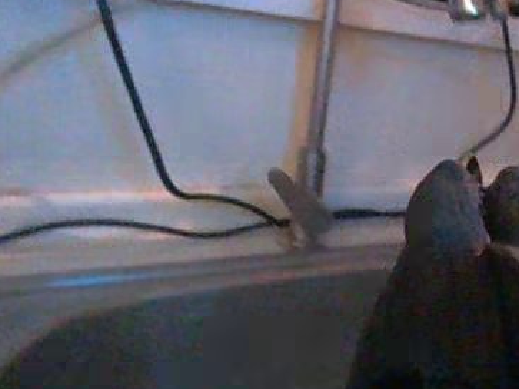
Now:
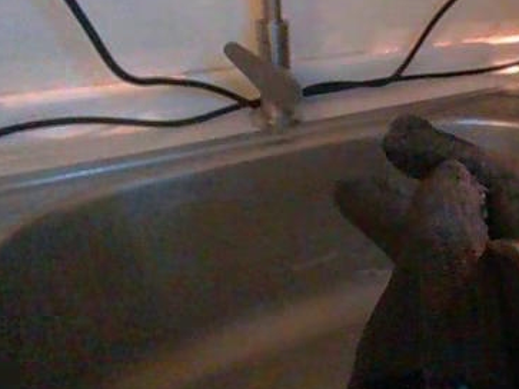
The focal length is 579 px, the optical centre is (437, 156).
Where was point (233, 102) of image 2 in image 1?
[263, 220]
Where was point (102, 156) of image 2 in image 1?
[134, 262]
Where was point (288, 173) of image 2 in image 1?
[306, 298]
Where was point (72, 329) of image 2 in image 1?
out of view
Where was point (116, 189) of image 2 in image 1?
[144, 298]
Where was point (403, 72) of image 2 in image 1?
hidden
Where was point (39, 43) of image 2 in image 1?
[100, 150]
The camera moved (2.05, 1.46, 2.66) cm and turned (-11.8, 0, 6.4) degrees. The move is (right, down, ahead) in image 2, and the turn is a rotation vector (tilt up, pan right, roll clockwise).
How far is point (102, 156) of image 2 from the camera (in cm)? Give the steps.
In image 1: (134, 262)
Lens distortion: small
Without the rotation = (134, 262) rotated by (11.8, 0, -6.4) degrees = (147, 174)
Parallax in x = 147 - 102 = 45 px
Pixels from centre = 147 - 437 = -290 px
Depth = (focal length × move right - pixels from centre × move ahead) / parallax = (579 × 2.05 - (-290) × 2.66) / 45 = (1186.95 - (-771.4)) / 45 = 1958.35 / 45 = 43.5 cm
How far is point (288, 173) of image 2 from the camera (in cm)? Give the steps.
In image 1: (306, 298)
Lens distortion: small
Without the rotation = (306, 298) rotated by (11.8, 0, -6.4) degrees = (320, 189)
Parallax in x = 320 - 288 = 32 px
Pixels from centre = 320 - 437 = -117 px
Depth = (focal length × move right - pixels from centre × move ahead) / parallax = (579 × 2.05 - (-117) × 2.66) / 32 = (1186.95 - (-311.22)) / 32 = 1498.17 / 32 = 46.8 cm
